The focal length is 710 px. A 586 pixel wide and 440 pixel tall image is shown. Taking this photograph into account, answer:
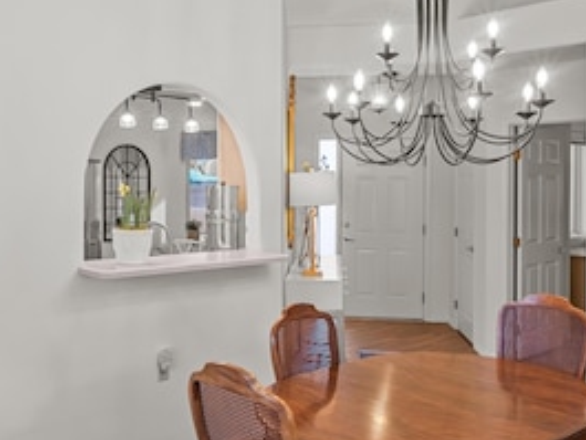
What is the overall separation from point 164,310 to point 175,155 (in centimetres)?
542

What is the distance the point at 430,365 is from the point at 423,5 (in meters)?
1.47

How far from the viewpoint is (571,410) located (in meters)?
2.47

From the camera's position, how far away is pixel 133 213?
11.3ft

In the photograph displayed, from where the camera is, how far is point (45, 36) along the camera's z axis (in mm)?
3041

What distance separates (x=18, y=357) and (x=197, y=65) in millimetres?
1728

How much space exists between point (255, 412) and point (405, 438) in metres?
0.52

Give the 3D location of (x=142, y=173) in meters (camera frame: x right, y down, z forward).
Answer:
(-1.85, -0.56, 8.48)

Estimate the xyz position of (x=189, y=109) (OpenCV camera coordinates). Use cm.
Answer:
(-130, -135, 859)

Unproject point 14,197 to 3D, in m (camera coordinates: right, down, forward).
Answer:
(-1.21, -0.10, 2.95)

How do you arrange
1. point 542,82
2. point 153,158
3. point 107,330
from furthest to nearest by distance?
point 153,158 > point 107,330 > point 542,82

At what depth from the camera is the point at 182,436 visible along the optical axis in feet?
12.1

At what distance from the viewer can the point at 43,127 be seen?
3.04m

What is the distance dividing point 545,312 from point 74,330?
212 centimetres

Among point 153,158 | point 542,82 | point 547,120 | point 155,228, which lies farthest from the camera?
point 153,158

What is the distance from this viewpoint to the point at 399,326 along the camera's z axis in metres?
7.69

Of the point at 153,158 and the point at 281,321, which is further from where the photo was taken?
the point at 153,158

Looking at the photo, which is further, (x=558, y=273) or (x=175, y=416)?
(x=558, y=273)

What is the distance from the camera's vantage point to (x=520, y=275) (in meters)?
6.09

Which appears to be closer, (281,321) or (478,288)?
(281,321)

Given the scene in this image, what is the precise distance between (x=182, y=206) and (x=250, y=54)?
197 inches

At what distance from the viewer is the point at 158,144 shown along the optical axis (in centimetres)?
865

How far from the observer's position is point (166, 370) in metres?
3.58
